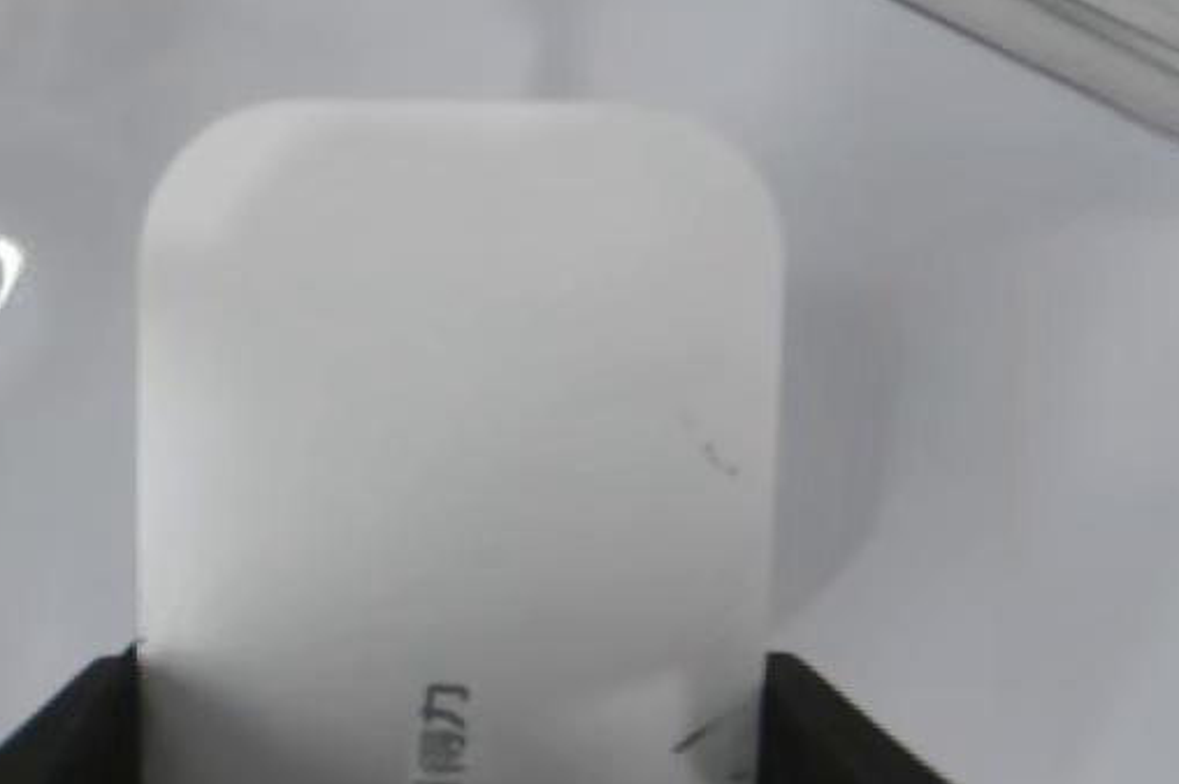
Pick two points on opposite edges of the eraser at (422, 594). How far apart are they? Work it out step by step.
Physical size ~ 5.8 cm
Endpoints: (140, 594), (769, 594)
Apparent size = 769 - 140 = 629 px
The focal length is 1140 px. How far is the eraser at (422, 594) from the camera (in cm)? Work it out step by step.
Distance from the camera = focal length * physical size / apparent size = 1140 * 5.8 / 629 = 10.5 cm
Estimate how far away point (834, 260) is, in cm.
19.7
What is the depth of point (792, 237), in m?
0.20
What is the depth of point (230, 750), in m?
0.11
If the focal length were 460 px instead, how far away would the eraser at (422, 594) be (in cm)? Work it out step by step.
Distance from the camera = focal length * physical size / apparent size = 460 * 5.8 / 629 = 4.2 cm
